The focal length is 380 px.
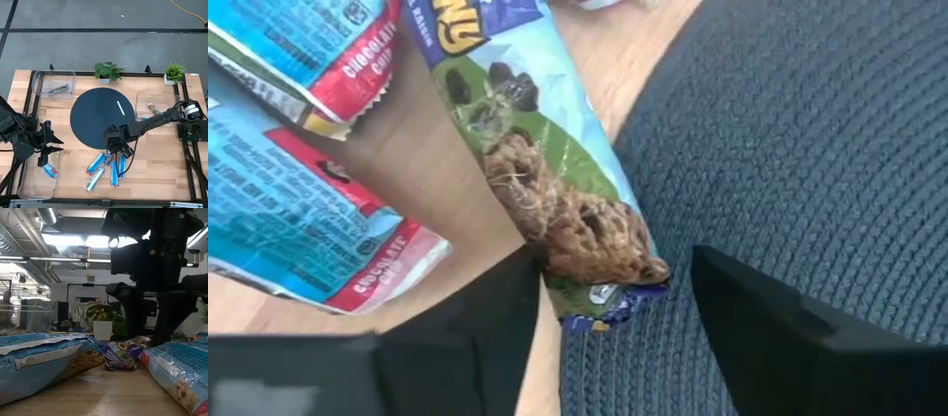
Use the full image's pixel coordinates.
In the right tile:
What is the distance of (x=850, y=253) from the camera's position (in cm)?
13.0

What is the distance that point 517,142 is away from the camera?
9.3 centimetres

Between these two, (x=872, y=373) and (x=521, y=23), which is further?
(x=521, y=23)

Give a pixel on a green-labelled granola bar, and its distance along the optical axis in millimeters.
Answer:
[553, 174], 92 millimeters

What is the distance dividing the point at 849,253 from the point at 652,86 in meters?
0.092

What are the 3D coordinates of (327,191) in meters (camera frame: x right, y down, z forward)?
(-0.062, -0.004, 0.091)

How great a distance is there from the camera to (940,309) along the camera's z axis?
137mm

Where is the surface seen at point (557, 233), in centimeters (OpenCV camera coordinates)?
(-0.5, 0.7, 9.3)

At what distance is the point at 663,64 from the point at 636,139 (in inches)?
0.92

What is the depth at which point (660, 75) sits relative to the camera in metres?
0.113

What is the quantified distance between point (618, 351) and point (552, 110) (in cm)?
8.2

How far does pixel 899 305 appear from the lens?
0.136 metres

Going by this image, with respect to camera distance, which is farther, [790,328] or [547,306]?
[547,306]

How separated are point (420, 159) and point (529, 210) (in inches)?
1.59

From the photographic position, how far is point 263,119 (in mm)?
88

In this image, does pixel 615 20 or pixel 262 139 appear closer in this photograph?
pixel 262 139

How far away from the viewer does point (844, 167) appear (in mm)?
124

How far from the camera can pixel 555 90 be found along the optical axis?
0.092 metres
